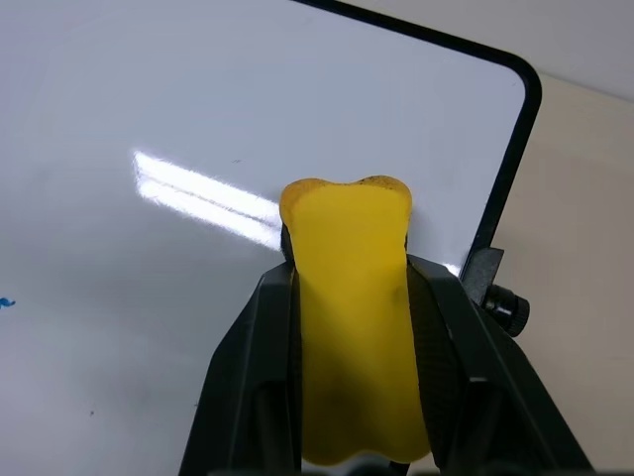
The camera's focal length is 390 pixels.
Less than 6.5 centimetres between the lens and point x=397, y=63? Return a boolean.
false

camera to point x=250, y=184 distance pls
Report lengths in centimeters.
12.3

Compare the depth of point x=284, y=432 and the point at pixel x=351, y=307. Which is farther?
point at pixel x=351, y=307

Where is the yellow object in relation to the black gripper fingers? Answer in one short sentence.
The yellow object is between the black gripper fingers.

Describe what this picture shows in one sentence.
A yellow object with browned bumps at one end sits between black gripper fingers, above a white glossy board with a black rim.

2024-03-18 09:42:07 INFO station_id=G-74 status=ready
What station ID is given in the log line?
The station ID is G-74.

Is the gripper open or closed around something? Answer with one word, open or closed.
Closed

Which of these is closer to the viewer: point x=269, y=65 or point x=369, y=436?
point x=369, y=436

